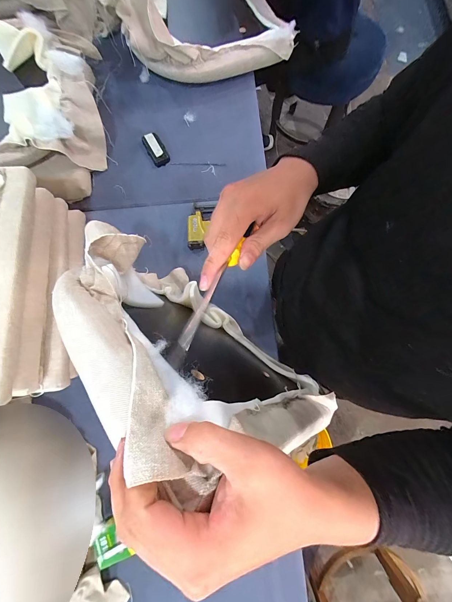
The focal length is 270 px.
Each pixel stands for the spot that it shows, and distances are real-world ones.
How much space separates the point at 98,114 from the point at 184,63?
0.283 meters

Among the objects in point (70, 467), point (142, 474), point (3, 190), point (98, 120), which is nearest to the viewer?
point (142, 474)

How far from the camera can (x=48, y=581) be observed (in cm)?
55.4

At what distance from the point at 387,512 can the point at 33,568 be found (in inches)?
25.91

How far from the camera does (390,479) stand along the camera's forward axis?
247 mm

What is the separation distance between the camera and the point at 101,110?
2.485ft

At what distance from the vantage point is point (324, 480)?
22.0cm

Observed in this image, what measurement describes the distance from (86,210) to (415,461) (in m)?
0.897

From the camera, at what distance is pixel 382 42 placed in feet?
3.247

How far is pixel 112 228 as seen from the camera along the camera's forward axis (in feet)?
1.747

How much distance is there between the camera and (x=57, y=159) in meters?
0.712

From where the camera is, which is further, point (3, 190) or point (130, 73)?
point (130, 73)

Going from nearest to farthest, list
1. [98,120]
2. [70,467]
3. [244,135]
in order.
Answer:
[70,467] → [98,120] → [244,135]

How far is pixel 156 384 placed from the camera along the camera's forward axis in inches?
9.42

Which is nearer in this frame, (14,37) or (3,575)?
(3,575)

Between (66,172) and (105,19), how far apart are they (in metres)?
0.600

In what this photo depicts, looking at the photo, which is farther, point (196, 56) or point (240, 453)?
point (196, 56)

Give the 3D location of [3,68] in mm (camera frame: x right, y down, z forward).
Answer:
(-610, -640, 698)

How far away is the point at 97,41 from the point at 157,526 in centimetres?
128.7

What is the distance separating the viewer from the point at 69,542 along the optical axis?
586 millimetres

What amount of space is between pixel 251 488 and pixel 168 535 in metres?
0.053

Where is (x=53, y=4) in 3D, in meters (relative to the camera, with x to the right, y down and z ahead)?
(-0.537, -0.925, 0.772)

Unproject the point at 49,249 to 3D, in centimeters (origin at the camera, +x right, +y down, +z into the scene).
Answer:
(-40.8, -12.4, 62.1)
